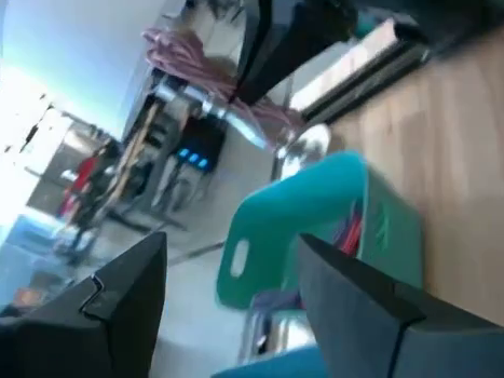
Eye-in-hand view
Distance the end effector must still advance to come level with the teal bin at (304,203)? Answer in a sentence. Depth-wise, along the approach, the teal bin at (304,203) lies in front of the fingers by 40 centimeters.
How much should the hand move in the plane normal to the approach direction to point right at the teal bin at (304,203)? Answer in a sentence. To line the gripper up with the teal bin at (304,203) in its own frame, it should move 14 centimeters right and 15 centimeters down.
